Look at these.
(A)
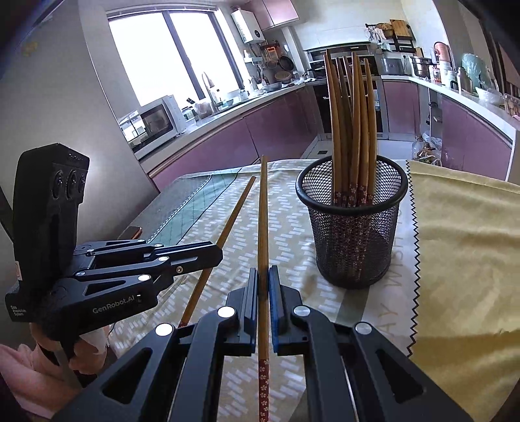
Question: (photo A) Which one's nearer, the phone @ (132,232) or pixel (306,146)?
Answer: The phone @ (132,232)

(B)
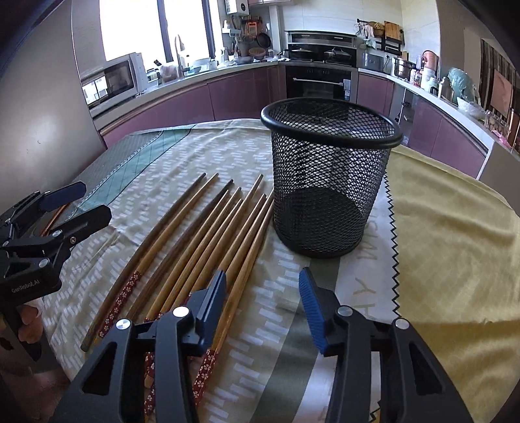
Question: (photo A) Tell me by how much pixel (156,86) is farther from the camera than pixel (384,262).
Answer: Around 1.03 meters

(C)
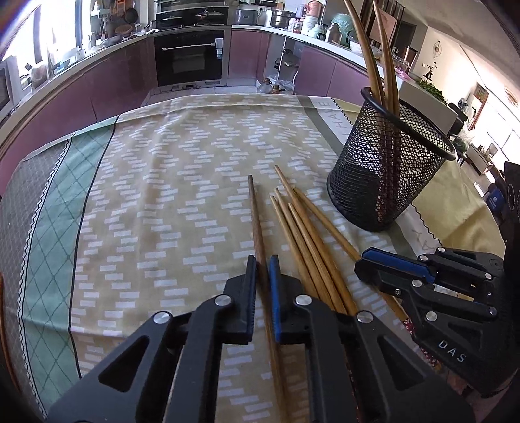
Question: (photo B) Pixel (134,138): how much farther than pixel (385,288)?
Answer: Around 0.28 meters

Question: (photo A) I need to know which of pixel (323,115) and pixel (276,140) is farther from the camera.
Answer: Pixel (323,115)

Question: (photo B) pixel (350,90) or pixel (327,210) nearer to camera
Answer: Pixel (327,210)

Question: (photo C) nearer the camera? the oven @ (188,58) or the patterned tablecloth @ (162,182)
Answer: The patterned tablecloth

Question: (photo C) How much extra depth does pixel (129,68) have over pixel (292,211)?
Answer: Around 0.93 meters

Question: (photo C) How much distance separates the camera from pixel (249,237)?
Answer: Around 0.14 meters

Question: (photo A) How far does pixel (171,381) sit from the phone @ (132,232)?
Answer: Around 0.45 meters

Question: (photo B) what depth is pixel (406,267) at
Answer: Around 0.13 meters

